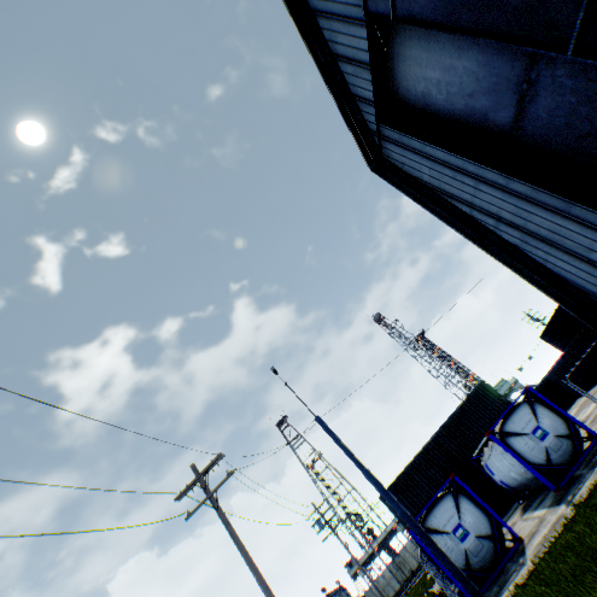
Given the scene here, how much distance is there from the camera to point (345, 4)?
10.6 meters

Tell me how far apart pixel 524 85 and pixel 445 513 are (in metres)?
15.5

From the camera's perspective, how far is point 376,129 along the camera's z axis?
13.4 m

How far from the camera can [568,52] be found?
23.7 ft

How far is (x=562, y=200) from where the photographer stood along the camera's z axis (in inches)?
395

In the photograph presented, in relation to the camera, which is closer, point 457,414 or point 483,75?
point 483,75

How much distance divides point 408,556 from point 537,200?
63.2 metres

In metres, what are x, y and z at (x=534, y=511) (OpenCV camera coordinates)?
(9.80, 8.74, 16.73)

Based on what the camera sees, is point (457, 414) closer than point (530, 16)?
No

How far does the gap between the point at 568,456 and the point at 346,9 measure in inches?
721

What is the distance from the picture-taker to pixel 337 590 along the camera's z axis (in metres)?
53.3

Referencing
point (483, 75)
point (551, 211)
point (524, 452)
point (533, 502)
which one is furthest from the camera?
point (533, 502)

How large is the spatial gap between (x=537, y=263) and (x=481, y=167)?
368 cm

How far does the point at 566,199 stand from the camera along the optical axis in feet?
32.5

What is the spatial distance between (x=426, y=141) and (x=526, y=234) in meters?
4.22

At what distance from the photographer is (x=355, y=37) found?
1120 centimetres

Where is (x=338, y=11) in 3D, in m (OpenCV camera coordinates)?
(1.20, -8.60, 10.94)

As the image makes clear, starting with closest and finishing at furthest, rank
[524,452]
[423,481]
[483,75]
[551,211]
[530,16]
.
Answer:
[530,16]
[483,75]
[551,211]
[524,452]
[423,481]

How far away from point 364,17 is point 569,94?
570 centimetres

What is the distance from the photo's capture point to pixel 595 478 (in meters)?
12.4

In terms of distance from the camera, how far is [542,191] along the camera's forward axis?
1027cm

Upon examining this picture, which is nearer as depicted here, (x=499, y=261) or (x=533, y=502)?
(x=499, y=261)

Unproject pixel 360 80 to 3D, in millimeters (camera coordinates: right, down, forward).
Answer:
(2058, -7309, 12365)
